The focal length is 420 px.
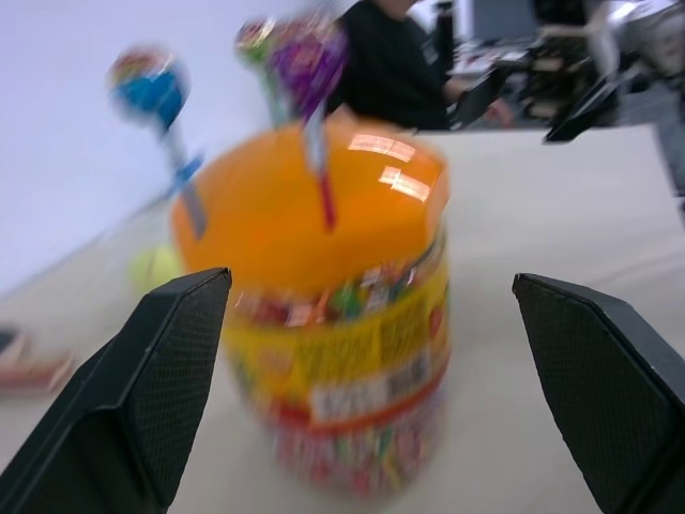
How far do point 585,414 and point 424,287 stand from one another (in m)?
0.106

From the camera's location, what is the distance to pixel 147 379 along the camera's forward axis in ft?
0.201

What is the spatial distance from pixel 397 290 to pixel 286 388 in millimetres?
73

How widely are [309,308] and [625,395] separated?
0.387 ft

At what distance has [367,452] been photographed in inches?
8.63

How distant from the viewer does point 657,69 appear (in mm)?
295

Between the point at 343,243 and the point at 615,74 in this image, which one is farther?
the point at 615,74

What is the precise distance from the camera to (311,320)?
0.560ft

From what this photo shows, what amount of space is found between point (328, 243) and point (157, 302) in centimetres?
8.9

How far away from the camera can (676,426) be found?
0.056m

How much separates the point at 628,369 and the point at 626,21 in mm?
331

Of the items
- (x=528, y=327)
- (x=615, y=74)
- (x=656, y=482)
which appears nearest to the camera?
(x=656, y=482)

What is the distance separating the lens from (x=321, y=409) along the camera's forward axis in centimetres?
20.0

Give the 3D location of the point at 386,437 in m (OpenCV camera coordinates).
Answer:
(0.023, 0.091, 0.214)

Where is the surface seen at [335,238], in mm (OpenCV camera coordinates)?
(-3, -7, 158)

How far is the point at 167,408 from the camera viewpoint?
0.219 ft

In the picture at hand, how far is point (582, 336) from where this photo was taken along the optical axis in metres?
0.075

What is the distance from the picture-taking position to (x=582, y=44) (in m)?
0.292

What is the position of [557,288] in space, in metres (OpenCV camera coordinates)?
(0.043, 0.006, 0.084)

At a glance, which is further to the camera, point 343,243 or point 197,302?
point 343,243

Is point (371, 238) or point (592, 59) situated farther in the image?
point (592, 59)

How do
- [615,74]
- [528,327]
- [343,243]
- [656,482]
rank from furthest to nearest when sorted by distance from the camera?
[615,74] → [343,243] → [528,327] → [656,482]

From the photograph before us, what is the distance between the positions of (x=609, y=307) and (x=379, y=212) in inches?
3.94
